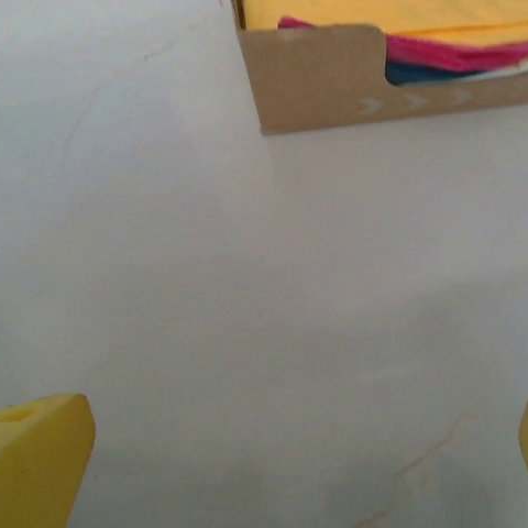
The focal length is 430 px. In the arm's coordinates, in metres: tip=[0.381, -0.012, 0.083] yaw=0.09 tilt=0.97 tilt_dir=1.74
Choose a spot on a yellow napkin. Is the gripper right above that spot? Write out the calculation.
Yellow napkin: at (474, 22)
Spot straight below the gripper: (327, 451)
Offset right in the picture ~ 0.071 m
Offset up in the picture ~ 0.166 m
Picture right, in the arm's axes = (cos(yaw), sin(yaw)) = (cos(0.09), sin(0.09)) = (0.996, 0.090)
Picture up, in the arm's axes = (-sin(yaw), cos(yaw)) = (-0.090, 0.996)
Move = offset right * picture right + offset up * picture up = 0.071 * (0.996, 0.090) + 0.166 * (-0.090, 0.996) = (0.056, 0.172) m
New position = tip + move = (0.381, -0.012) + (0.056, 0.172) = (0.437, 0.160) m
Distance to move = sqrt(0.056**2 + 0.172**2) = 0.181 m
Lined up (within 0.02 m)? 0.181 >= 0.02, so no
